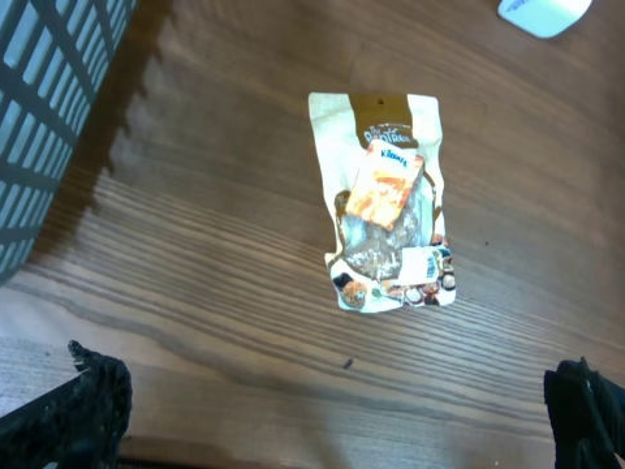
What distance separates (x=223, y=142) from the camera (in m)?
0.407

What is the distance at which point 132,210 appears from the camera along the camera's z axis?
38.7 cm

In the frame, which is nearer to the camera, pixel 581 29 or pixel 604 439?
pixel 604 439

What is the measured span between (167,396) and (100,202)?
0.185 meters

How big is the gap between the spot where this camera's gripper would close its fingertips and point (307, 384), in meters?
0.356

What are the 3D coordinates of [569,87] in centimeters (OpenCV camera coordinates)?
(33.1, -18.9, 51.9)

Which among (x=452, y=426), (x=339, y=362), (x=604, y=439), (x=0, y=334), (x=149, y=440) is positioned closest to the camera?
(x=604, y=439)

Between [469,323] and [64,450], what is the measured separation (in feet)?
1.534

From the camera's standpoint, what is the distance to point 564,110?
0.517 meters

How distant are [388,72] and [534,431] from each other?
47.0cm

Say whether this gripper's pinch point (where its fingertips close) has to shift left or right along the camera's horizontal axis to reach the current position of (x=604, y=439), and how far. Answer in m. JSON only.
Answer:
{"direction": "right", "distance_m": 0.047}

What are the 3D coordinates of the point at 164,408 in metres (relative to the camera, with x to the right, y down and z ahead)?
(-0.135, 0.160, 0.395)

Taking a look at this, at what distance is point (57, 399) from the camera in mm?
77

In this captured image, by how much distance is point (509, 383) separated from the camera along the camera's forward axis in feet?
1.634

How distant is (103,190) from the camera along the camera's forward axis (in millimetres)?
381

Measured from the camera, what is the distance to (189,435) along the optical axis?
40.1 centimetres

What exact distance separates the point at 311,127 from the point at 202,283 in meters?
0.187

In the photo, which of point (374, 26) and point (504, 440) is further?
point (504, 440)

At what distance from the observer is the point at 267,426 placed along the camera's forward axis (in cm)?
42.0

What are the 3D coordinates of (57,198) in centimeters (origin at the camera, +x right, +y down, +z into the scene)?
(-21.5, -3.0, 37.1)

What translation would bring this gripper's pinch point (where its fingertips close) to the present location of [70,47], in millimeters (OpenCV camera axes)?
(-136, -135, 142)

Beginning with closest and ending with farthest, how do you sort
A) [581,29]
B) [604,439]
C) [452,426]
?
[604,439], [452,426], [581,29]

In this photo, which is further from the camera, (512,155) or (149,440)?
(512,155)

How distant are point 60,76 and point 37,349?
243 mm

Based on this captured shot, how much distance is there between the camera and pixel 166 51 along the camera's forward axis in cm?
39.2

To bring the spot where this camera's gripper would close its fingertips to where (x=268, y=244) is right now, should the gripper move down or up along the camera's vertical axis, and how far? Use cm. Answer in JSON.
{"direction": "up", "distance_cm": 2.4}

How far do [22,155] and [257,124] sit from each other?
8.46 inches
